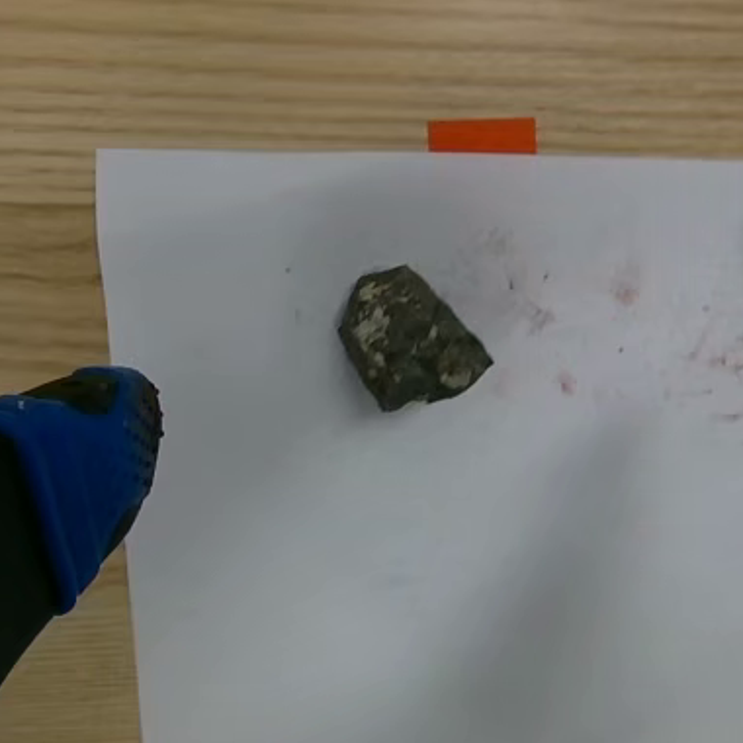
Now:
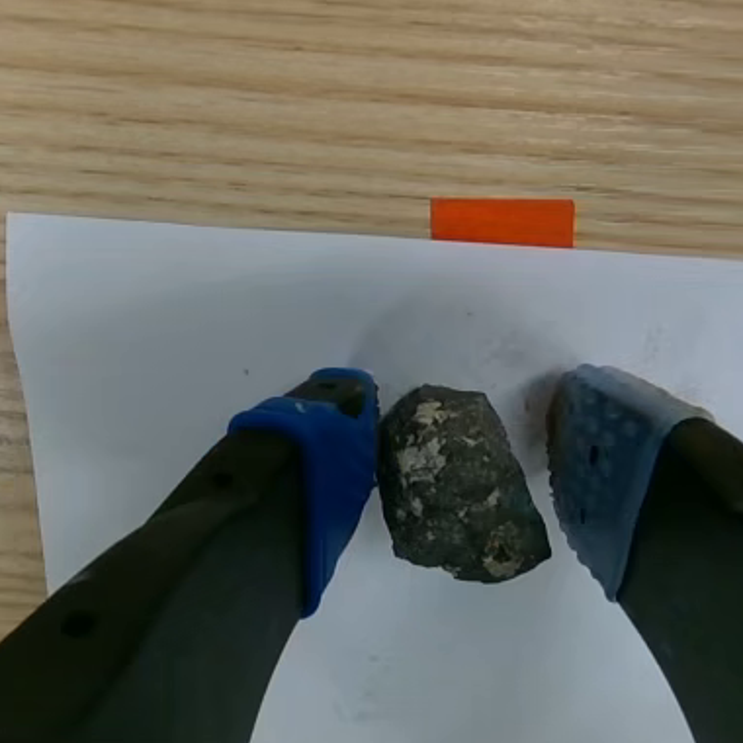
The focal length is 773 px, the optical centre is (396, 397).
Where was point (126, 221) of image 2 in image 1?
[190, 151]
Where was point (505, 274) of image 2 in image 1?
[486, 178]
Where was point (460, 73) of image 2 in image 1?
[444, 24]
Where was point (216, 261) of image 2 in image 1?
[262, 179]
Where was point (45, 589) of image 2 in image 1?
hidden
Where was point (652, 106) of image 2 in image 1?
[585, 44]
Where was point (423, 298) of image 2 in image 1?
[424, 201]
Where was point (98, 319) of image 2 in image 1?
[168, 233]
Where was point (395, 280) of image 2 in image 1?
[402, 187]
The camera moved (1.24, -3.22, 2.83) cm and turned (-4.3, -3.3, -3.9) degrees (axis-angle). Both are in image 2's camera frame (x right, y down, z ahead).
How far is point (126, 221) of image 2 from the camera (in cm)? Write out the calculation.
Match in image 1: (190, 151)
Lens distortion: small
With the camera's turn undone = (190, 151) rotated by (4.3, 3.3, 3.9) degrees = (251, 77)
Disparity in y = 77 - 221 = -144 px
Pixels from centre = 77 - 397 = -320 px
Depth = (focal length * move down - pixels from centre * move ahead) / disparity = (773 * (-3.22) - (-320) * 2.83) / (-144) = (-2489.06 - (-905.6)) / (-144) = -1583.46 / (-144) = 11.0 cm
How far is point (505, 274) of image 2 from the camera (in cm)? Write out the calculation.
Match in image 1: (486, 178)
Lens distortion: small
With the camera's turn undone = (486, 178) rotated by (4.3, 3.3, 3.9) degrees = (552, 120)
Disparity in y = 120 - 274 = -154 px
Pixels from centre = 120 - 397 = -277 px
Depth = (focal length * move down - pixels from centre * move ahead) / disparity = (773 * (-3.22) - (-277) * 2.83) / (-154) = (-2489.06 - (-783.91)) / (-154) = -1705.15 / (-154) = 11.1 cm
